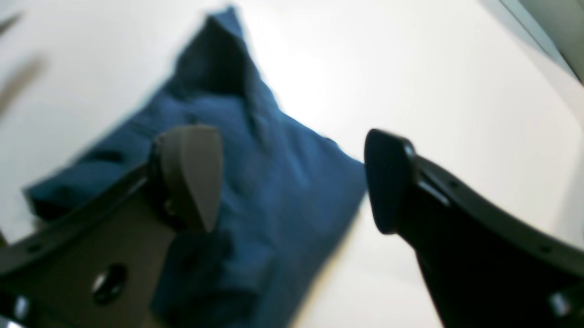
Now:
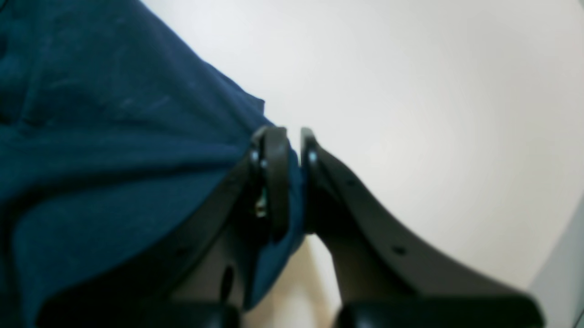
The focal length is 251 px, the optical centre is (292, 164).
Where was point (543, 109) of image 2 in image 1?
[516, 151]
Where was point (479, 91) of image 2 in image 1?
[475, 141]
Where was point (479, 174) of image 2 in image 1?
[486, 193]
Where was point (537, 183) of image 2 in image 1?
[525, 199]
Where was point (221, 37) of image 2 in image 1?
[328, 111]
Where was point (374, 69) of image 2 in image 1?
[411, 128]
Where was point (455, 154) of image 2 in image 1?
[468, 179]
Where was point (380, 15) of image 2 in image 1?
[410, 98]
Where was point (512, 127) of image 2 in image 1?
[500, 162]
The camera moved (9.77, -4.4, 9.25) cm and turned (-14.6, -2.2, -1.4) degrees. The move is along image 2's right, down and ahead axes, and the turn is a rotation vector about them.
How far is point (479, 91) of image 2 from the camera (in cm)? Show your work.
Match in image 1: (475, 141)
Lens distortion: small
With the camera's turn undone = (475, 141) rotated by (14.6, 2.2, 1.4) degrees = (503, 77)
Parallax in x = 503 - 479 = 24 px
Pixels from centre = 503 - 292 = 211 px
Depth = (focal length * move right - pixels from centre * move ahead) / parallax = (251 * 9.77 - 211 * 9.25) / 24 = (2452.27 - 1951.75) / 24 = 500.52 / 24 = 20.9 cm
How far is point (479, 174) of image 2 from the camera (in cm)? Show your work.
Match in image 1: (486, 193)
Lens distortion: small
With the camera's turn undone = (486, 193) rotated by (14.6, 2.2, 1.4) degrees = (502, 134)
Parallax in y = 134 - 174 = -40 px
Pixels from centre = 134 - 164 = -30 px
Depth = (focal length * move down - pixels from centre * move ahead) / parallax = (251 * (-4.4) - (-30) * 9.25) / (-40) = (-1104.4 - (-277.5)) / (-40) = -826.9 / (-40) = 20.7 cm
